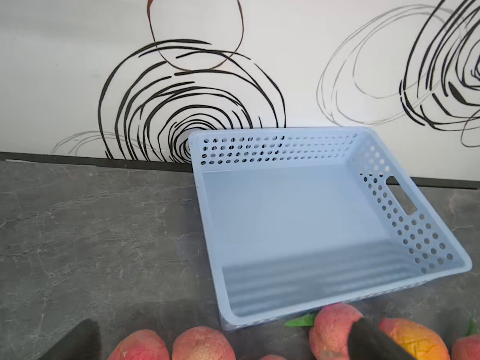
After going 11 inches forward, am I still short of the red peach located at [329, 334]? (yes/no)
no
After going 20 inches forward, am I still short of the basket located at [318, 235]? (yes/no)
no
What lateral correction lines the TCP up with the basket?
right 6.0 inches
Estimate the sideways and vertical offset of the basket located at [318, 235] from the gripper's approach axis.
right 6.0 inches, down 7.0 inches
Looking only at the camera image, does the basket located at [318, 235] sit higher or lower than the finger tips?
higher
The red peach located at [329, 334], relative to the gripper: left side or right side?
right
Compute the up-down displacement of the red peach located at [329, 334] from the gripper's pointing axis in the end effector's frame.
down 7.2 inches
